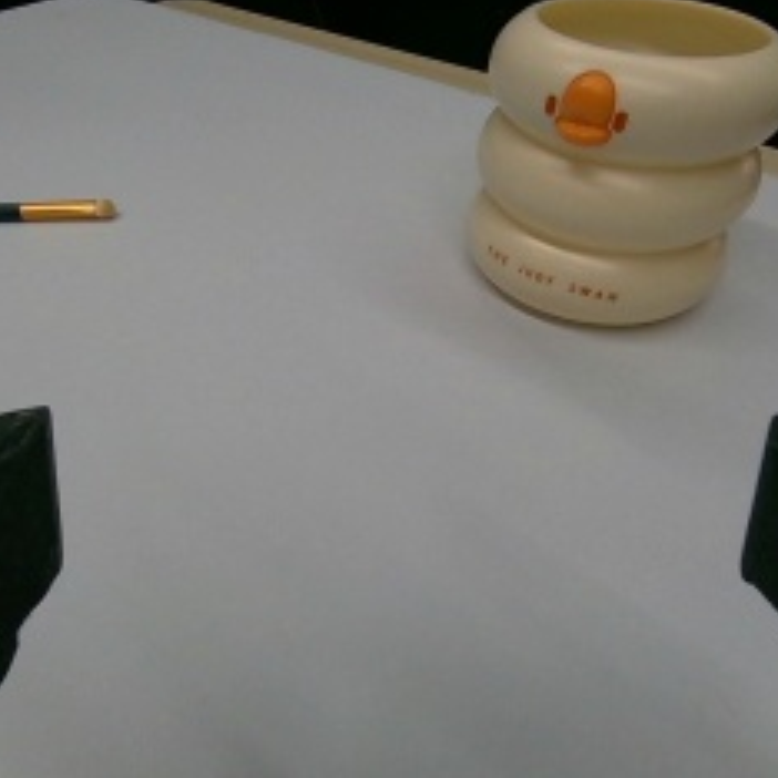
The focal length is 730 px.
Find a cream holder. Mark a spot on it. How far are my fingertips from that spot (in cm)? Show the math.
Where the fingertips would meet: at (385, 421), depth ≈ 11.2 cm
Cream holder: at (606, 207), depth ≈ 24.2 cm
Forward = object depth - fingertip depth = 24.2 - 11.2 = 13.0 cm
Right of the fingertips ≈ 8.5 cm
Down from the fingertips ≈ -6.4 cm
Total distance = √(forward² + right² + down²) = √(13.0² + 8.5² + (-6.4)²) = 16.8 cm
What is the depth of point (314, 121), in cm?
42.9
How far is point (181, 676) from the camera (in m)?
0.174
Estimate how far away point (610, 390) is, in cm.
25.1
